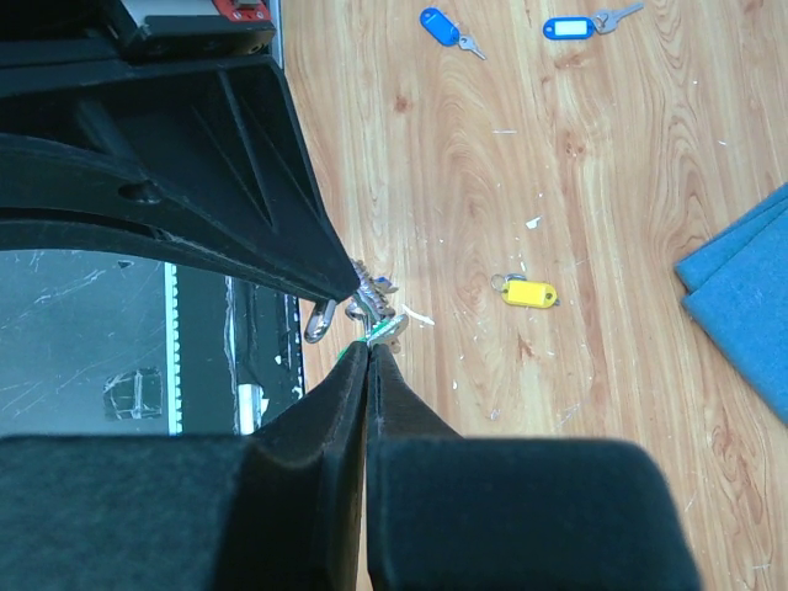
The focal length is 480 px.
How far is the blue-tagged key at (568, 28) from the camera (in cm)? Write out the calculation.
Actual size ≈ 5.0 cm
Edges: (543, 28), (595, 28)
Apparent size = 595 - 543 = 52 px
Distance = focal length * actual size / apparent size = 480 * 5.0 / 52 = 46.2 cm
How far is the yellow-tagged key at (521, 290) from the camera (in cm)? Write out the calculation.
Actual size ≈ 5.7 cm
Edges: (493, 287), (557, 294)
Apparent size = sqrt((557 - 493)^2 + (294 - 287)^2) = 64 px
Distance = focal length * actual size / apparent size = 480 * 5.7 / 64 = 42.8 cm
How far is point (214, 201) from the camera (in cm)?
13.0
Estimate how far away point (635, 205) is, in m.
0.442
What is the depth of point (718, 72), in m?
0.452
